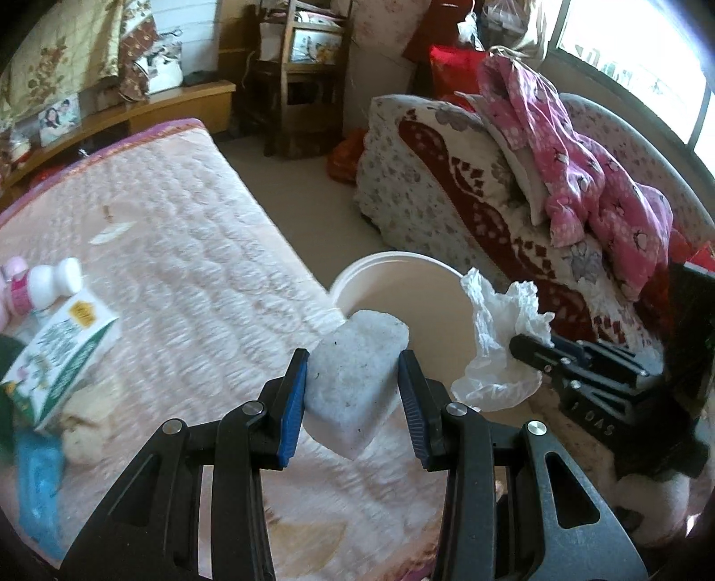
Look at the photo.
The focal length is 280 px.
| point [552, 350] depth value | 14 cm |
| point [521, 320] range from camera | 17 cm |
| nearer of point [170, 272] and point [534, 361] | Point [534, 361] |
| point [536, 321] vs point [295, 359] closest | Point [295, 359] |
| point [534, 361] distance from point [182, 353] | 26 cm |
